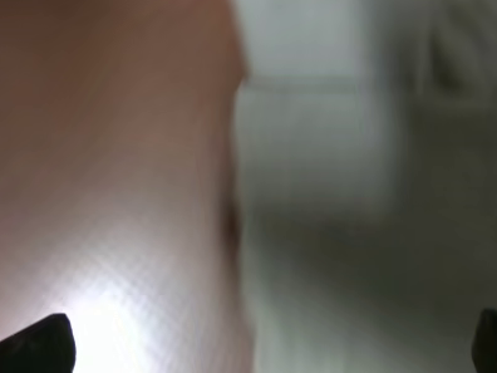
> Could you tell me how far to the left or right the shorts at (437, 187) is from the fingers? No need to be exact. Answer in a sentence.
Measured left/right from the fingertips, the shorts at (437, 187) sits 7 centimetres to the right.
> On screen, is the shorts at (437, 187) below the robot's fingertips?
No.
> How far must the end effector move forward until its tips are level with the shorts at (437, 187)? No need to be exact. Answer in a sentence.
Along the gripper's pointing direction, the shorts at (437, 187) lies ahead of the fingertips by 9 centimetres.
